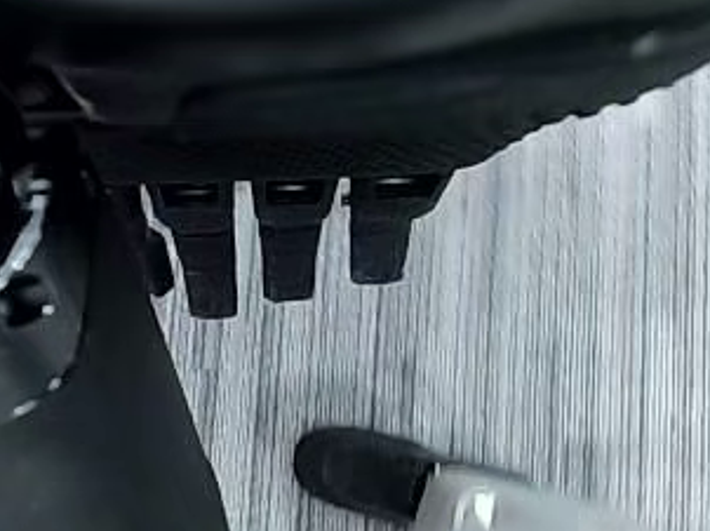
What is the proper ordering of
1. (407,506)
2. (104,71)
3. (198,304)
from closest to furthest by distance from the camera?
(104,71) < (198,304) < (407,506)

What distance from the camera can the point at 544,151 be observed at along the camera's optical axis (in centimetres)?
61.9

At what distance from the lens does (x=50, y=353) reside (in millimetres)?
55

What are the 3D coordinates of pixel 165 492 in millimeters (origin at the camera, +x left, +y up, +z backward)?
(19, -23, -68)

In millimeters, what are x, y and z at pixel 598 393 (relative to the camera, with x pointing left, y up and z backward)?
(-176, -99, -578)

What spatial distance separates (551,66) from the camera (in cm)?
6.4

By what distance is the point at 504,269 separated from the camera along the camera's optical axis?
60.0 centimetres

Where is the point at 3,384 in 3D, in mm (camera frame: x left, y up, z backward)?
(28, -9, -53)

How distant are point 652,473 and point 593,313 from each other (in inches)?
4.87

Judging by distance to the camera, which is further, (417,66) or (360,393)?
(360,393)

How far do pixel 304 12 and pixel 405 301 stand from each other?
1.798ft

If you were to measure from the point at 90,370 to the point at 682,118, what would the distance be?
0.628 meters

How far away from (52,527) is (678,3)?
66 mm

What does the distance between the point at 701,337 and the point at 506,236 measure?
15.4cm

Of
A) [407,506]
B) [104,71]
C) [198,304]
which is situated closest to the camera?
[104,71]

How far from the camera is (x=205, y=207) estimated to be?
0.112 m

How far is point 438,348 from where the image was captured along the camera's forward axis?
0.588 m

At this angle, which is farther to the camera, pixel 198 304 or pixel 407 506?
pixel 407 506

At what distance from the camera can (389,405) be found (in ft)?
1.903

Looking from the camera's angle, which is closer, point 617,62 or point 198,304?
point 617,62

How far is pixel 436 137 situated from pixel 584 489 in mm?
546

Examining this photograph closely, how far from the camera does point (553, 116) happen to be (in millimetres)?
71

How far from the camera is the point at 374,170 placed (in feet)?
0.273
